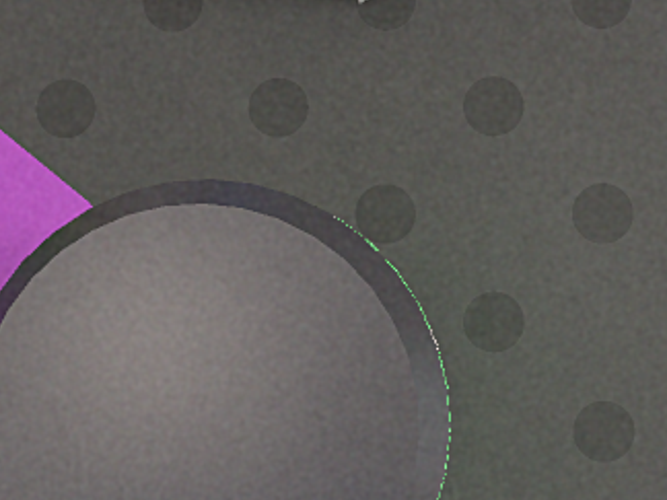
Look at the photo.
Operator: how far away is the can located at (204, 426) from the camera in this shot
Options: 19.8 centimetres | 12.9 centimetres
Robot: 12.9 centimetres
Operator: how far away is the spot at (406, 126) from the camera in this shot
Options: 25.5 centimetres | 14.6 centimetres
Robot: 25.5 centimetres
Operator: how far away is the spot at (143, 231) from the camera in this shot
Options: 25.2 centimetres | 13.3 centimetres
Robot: 13.3 centimetres
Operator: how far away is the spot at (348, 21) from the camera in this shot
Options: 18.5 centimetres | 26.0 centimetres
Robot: 26.0 centimetres
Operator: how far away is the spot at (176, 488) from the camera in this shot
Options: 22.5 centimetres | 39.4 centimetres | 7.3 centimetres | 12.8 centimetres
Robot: 12.8 centimetres
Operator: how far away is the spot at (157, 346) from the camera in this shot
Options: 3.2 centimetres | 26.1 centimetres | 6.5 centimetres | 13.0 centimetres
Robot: 13.0 centimetres
